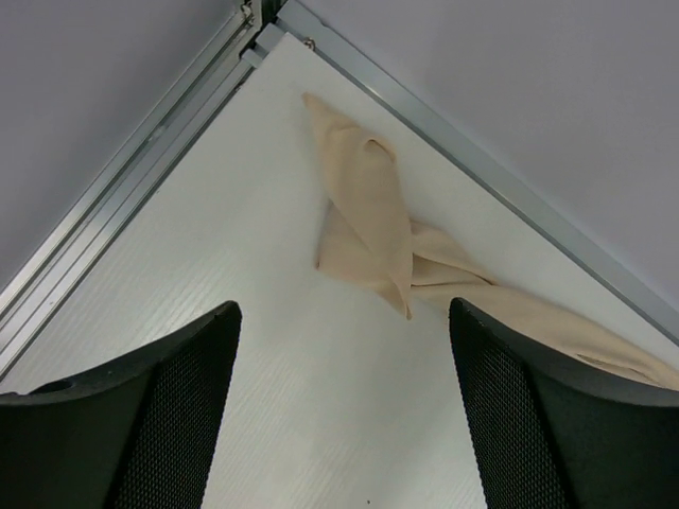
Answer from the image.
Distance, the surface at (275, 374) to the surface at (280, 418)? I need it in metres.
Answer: 0.034 metres
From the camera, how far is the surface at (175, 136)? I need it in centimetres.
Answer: 34.2 centimetres
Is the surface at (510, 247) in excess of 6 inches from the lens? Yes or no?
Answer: yes
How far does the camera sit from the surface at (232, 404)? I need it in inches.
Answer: 12.3 inches
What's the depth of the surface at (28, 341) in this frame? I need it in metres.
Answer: 0.296 metres
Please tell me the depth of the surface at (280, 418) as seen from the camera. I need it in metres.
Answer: 0.319 metres
